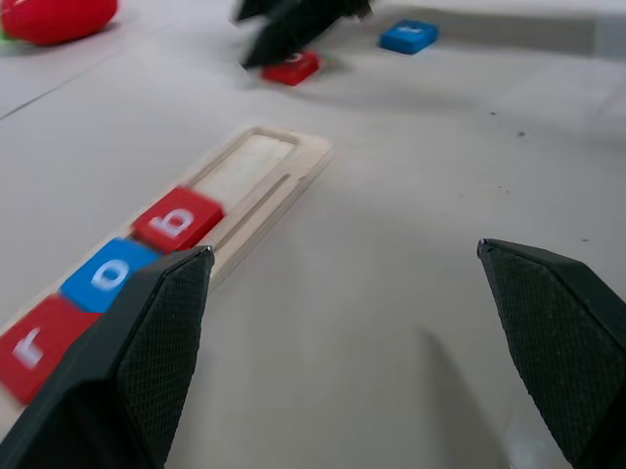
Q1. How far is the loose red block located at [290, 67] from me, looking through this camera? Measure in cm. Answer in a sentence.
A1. The loose red block located at [290, 67] sits 24.9 centimetres from the camera.

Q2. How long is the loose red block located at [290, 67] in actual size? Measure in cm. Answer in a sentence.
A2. Tip to tip, the loose red block located at [290, 67] measures about 3.7 centimetres.

